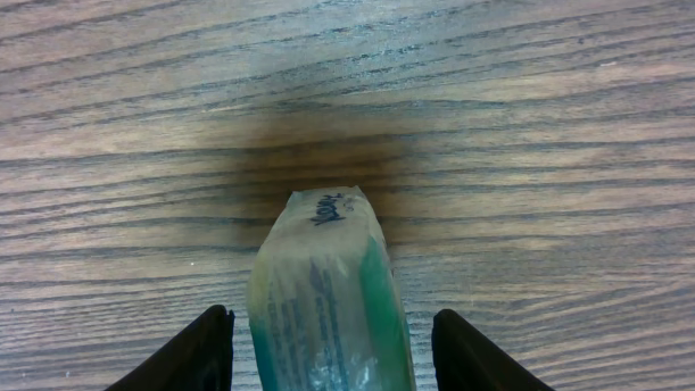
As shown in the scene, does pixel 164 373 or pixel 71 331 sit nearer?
pixel 164 373

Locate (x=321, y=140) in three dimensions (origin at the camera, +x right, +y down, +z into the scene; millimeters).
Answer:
(-8, -17, 114)

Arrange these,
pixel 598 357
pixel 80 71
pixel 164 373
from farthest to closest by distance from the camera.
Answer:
pixel 598 357 → pixel 80 71 → pixel 164 373

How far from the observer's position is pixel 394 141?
0.11m

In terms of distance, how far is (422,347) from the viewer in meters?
0.13

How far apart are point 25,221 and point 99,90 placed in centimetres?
5.0

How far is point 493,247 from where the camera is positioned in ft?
0.40

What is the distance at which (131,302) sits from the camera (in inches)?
4.86

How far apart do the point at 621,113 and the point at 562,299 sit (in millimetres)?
63

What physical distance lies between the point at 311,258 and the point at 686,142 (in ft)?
0.41

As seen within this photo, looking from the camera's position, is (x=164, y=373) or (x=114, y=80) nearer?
(x=164, y=373)

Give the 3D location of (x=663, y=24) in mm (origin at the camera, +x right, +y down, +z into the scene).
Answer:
(93, -51, 109)

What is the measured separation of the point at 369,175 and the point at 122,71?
0.267ft

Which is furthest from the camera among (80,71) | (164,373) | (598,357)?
(598,357)

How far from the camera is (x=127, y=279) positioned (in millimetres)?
122

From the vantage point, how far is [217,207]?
0.12 m

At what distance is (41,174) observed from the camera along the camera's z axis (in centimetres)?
11.4

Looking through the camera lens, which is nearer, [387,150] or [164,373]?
[164,373]

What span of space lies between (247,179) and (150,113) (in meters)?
0.04

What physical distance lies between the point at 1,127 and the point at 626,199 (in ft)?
0.65

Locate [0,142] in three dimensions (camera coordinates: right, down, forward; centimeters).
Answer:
(-10.9, -1.7, 11.2)

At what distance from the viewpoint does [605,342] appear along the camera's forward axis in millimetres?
128

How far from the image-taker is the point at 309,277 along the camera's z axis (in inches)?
2.71
